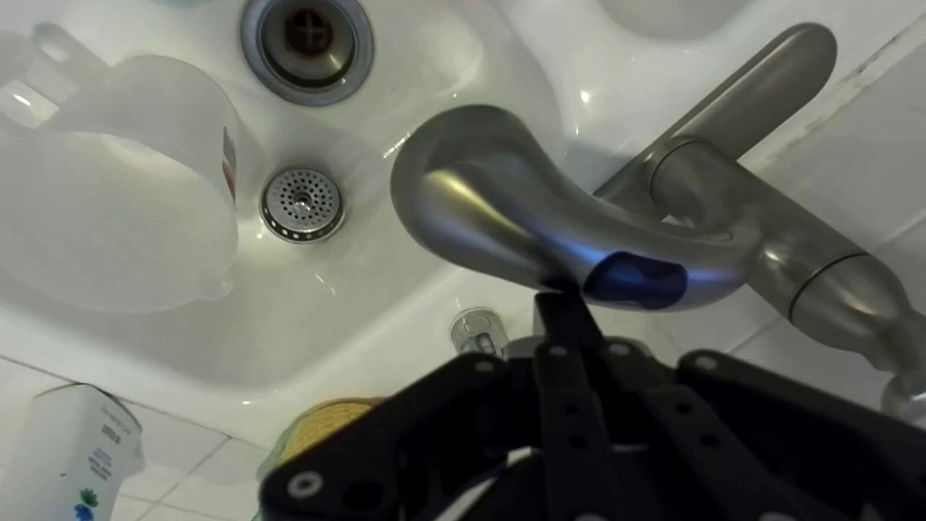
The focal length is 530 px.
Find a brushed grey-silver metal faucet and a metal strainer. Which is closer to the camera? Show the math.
Brushed grey-silver metal faucet: pixel (493, 208), depth ~ 15.8 cm
Metal strainer: pixel (300, 201), depth ~ 53.8 cm
Comparison: 15.8 < 53.8
Answer: brushed grey-silver metal faucet
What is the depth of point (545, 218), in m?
0.160
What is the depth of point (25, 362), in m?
0.363
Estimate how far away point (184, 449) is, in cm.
45.0
